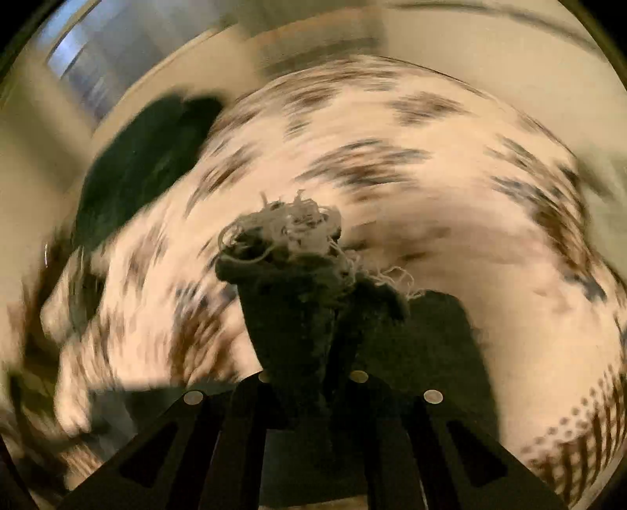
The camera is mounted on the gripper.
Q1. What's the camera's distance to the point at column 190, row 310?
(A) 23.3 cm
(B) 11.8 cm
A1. (A)

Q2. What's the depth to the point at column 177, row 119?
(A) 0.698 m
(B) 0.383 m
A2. (A)

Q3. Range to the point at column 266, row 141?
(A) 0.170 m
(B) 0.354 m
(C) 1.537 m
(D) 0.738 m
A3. (B)

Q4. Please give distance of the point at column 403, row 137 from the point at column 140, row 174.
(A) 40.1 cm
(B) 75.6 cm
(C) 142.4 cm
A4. (B)

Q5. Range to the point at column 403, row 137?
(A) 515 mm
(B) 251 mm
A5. (B)

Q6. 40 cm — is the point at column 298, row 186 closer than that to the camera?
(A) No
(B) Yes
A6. (B)

